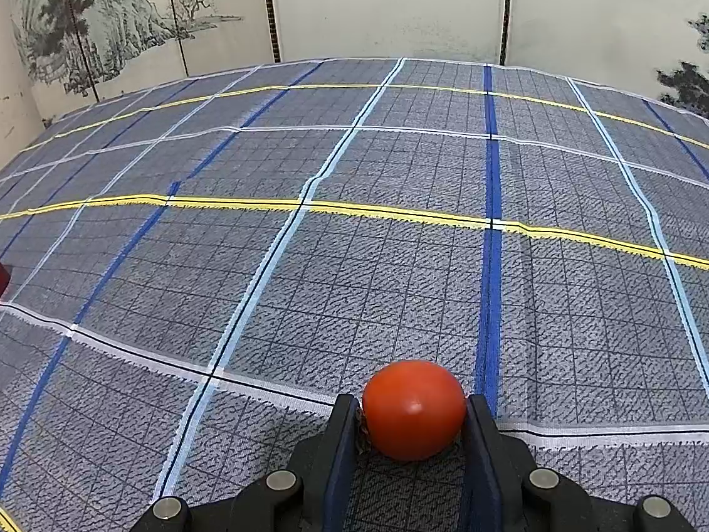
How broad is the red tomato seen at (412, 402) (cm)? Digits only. 2.9
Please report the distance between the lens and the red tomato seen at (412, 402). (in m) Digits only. 0.101
